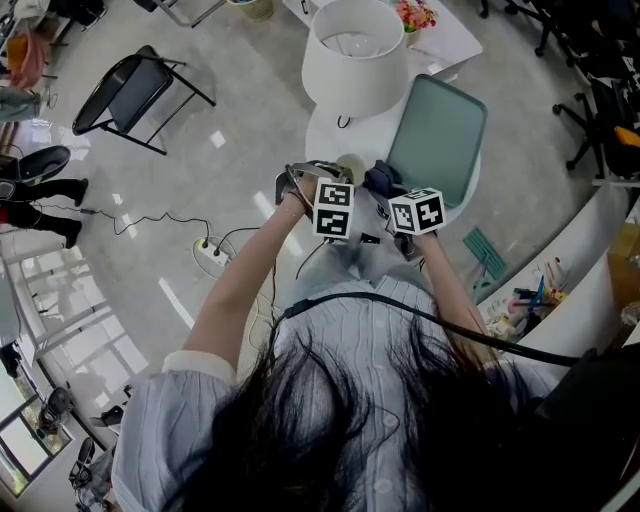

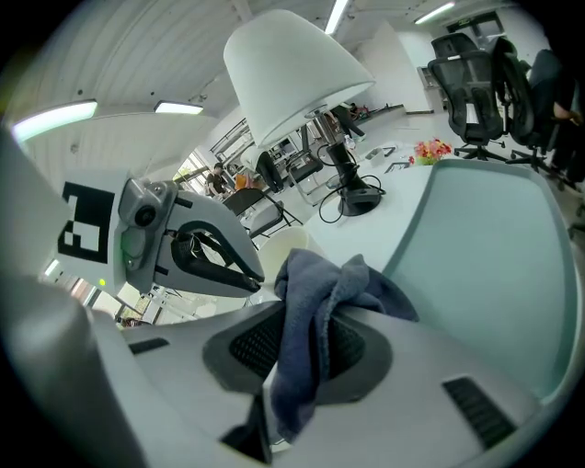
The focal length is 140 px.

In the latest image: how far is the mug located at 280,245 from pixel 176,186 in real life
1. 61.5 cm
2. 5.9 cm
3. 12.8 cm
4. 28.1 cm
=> 3
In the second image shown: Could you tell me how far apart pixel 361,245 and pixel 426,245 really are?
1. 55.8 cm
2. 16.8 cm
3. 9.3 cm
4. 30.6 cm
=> 3
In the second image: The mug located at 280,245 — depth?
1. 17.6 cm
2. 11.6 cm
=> 1
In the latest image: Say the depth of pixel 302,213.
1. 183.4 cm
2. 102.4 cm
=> 1
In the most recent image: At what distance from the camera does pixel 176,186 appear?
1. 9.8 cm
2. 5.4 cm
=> 1
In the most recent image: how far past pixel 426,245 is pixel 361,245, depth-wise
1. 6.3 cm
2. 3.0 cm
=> 1
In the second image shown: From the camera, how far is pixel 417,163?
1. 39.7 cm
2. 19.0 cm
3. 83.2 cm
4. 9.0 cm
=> 1
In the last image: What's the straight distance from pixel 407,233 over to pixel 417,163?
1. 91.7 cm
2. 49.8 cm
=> 2
